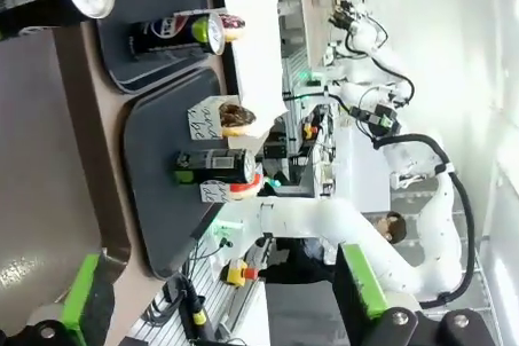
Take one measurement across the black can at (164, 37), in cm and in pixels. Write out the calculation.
True span ≈ 11.9 cm
Edges: (129, 42), (223, 31)
Span in pixels = √((223 − 129)² + (42 − 31)²) = 95 px
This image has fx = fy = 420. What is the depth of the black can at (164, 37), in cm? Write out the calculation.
Depth = focal length × true span / span in pixels = 420 × 11.9 / 95 = 52.6 cm
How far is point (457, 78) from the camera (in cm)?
336.5
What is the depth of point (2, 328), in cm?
29.9
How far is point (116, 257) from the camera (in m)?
0.444
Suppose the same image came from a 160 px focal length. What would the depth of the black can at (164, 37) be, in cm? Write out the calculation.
Depth = focal length × true span / span in pixels = 160 × 11.9 / 95 = 20.0 cm
